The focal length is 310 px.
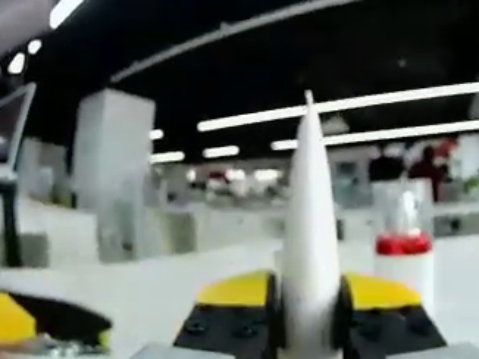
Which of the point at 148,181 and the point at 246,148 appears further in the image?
the point at 246,148

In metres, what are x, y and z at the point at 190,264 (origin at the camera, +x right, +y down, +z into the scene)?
(-0.127, 0.208, 0.750)

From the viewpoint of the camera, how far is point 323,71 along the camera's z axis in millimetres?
3833

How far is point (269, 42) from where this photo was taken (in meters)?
3.34

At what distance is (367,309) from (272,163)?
4.92 m

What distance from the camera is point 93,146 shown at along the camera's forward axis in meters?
4.31

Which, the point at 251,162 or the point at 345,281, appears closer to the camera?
the point at 345,281

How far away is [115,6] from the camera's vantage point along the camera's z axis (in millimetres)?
2940

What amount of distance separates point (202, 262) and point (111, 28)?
360.5cm

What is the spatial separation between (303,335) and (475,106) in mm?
5302

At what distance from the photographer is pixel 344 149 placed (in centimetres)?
488.7

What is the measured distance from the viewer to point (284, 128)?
484.7 cm

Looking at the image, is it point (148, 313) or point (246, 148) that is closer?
point (148, 313)

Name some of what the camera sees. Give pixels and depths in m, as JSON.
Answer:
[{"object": "tube", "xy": [313, 272], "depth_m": 0.098}, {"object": "red-capped bottle", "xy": [404, 256], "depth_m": 0.168}]

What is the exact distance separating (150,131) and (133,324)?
15.969 feet

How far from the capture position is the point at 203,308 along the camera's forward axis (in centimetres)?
9.1

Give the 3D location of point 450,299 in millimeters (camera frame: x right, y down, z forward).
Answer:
(279, 181, 342)

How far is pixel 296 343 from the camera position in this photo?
9.3 cm
